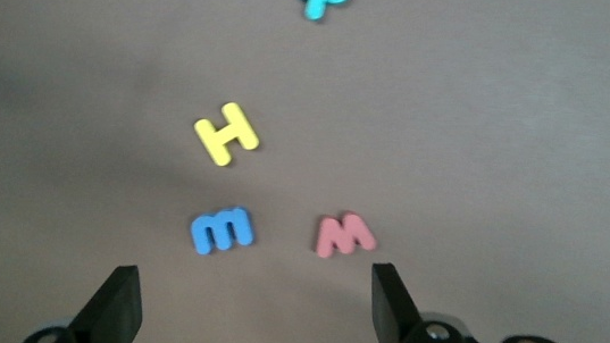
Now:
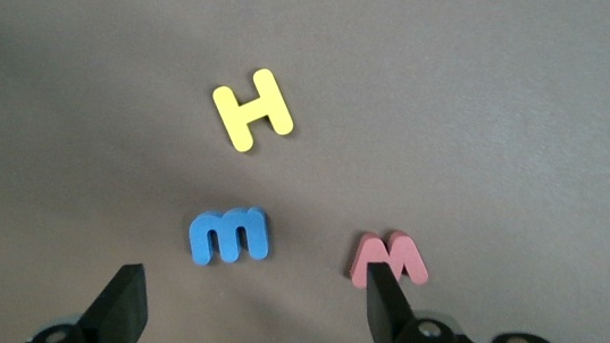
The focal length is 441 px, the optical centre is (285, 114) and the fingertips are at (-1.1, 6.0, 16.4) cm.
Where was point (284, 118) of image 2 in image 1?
[251, 137]
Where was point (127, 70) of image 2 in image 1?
[123, 109]
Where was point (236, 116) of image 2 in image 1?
[214, 140]
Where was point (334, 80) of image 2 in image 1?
[286, 104]
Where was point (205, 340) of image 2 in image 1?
[213, 312]
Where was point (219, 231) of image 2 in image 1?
[214, 227]
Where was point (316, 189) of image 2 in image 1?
[282, 187]
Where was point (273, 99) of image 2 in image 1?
[240, 124]
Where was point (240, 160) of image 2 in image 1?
[221, 172]
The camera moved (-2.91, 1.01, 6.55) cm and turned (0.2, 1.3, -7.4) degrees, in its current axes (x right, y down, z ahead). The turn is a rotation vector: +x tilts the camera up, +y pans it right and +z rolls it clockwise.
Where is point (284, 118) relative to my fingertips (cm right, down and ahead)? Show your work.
Match in image 1: (251, 137)
Lens distortion: small
Without the rotation = (251, 137) rotated by (-0.2, -1.3, 7.4) degrees = (238, 133)
Parallax in x = 238 - 284 = -46 px
Pixels from centre = 238 - 285 = -47 px
Depth = (focal length × move right - pixels from centre × move ahead) / parallax = (441 × (-2.91) - (-47) × 6.55) / (-46) = (-1283.31 - (-307.85)) / (-46) = -975.46 / (-46) = 21.2 cm
Right of the camera = (x - centre x) × depth / focal length = (284 - 285) × 21.2 / 441 = 0.0 cm
Down from the camera = (y - centre y) × depth / focal length = (118 - 114) × 21.2 / 441 = 0.2 cm
From the fingertips = (right, down, depth) - fingertips = (0.0, 0.2, 21.2) - (-1.1, 6.0, 16.4) = (1.1, -5.8, 4.8) cm
Between the fingers? no
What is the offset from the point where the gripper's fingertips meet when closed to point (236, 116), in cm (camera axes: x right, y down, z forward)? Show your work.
Match in image 1: (214, 140)
Lens distortion: small
Without the rotation = (214, 140) rotated by (-0.2, -1.3, 7.4) degrees = (201, 132)
Parallax in x = 201 - 236 = -35 px
Pixels from centre = 201 - 285 = -84 px
Depth = (focal length × move right - pixels from centre × move ahead) / parallax = (441 × (-2.91) - (-84) × 6.55) / (-35) = (-1283.31 - (-550.2)) / (-35) = -733.11 / (-35) = 20.9 cm
Right of the camera = (x - centre x) × depth / focal length = (236 - 285) × 20.9 / 441 = -2.3 cm
Down from the camera = (y - centre y) × depth / focal length = (116 - 114) × 20.9 / 441 = 0.1 cm
From the fingertips = (right, down, depth) - fingertips = (-2.3, 0.1, 20.9) - (-1.1, 6.0, 16.4) = (-1.2, -5.9, 4.5) cm
Between the fingers? no
